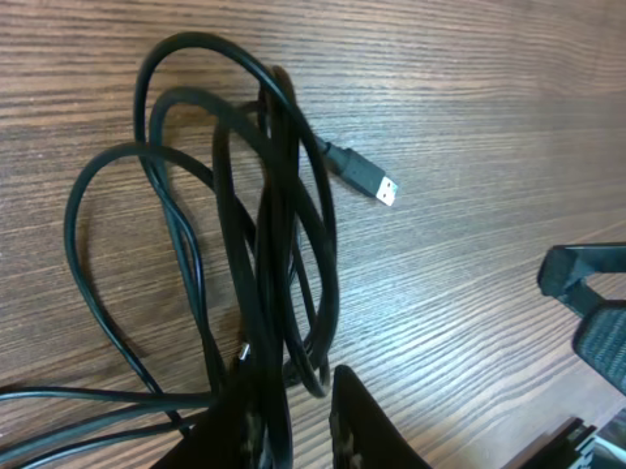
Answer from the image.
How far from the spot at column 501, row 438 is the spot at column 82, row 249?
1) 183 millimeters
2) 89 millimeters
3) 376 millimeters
3
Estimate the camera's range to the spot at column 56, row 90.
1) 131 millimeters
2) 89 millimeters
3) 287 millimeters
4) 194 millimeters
1
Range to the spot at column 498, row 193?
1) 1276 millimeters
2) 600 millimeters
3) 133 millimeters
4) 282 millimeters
4
